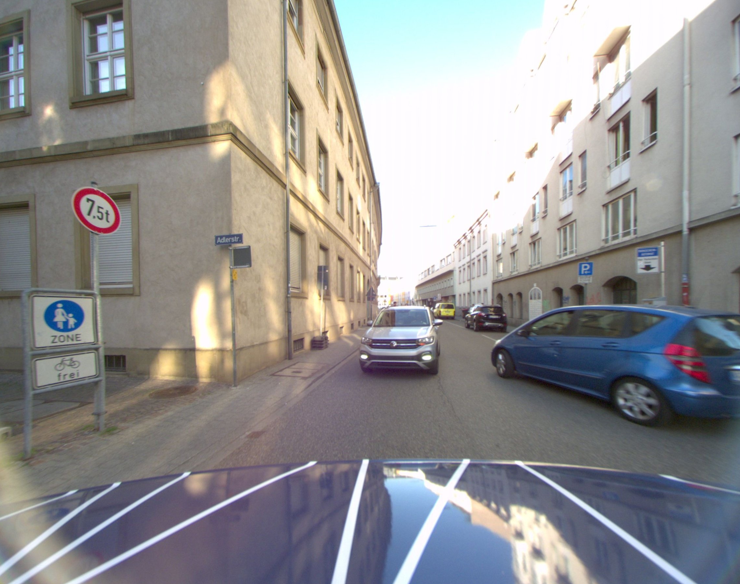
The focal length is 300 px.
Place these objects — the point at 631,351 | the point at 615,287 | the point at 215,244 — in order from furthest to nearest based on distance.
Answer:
the point at 615,287 → the point at 215,244 → the point at 631,351

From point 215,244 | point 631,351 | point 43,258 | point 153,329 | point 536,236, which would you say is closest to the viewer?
point 631,351

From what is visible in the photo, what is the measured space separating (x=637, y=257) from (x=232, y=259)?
34.7ft

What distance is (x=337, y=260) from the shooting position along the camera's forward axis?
49.5 feet

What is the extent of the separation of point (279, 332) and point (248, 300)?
1.74 meters

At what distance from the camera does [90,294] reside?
22.1ft

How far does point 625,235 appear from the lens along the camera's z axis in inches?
411

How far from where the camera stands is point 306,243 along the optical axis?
10233 mm

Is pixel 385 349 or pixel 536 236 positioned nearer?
pixel 385 349

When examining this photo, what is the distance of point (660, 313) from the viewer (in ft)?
26.6

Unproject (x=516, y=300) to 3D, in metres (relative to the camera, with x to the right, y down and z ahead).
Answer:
(9.84, 0.66, 20.23)

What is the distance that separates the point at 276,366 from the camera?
7.68 m

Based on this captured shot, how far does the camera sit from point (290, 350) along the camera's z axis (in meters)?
8.27

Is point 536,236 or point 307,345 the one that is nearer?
point 307,345

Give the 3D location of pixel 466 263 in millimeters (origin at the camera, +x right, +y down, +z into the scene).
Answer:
(11470, -3345, 36279)

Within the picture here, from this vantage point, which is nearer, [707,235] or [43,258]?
[43,258]

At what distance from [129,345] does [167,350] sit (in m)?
0.95

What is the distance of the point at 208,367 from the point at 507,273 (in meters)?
21.1

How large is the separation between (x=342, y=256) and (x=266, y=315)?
335 inches

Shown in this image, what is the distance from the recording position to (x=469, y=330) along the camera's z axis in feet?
66.4

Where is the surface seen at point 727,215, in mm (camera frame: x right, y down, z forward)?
(8066, -1712, 6977)

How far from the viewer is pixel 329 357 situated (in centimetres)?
955

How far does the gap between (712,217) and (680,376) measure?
264 inches
